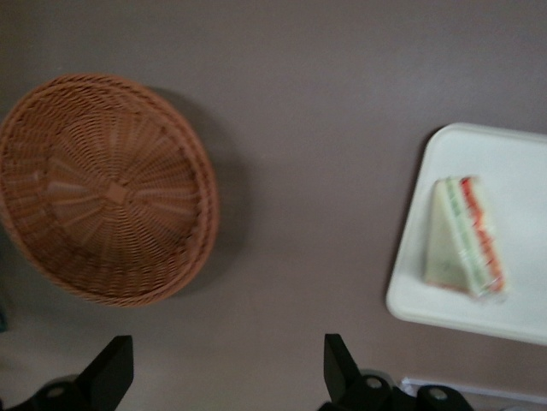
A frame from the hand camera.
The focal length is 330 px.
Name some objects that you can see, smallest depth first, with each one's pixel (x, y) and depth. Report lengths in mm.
1. white tray: [512, 165], 401 mm
2. sandwich: [462, 251], 406 mm
3. brown wicker basket: [106, 188], 444 mm

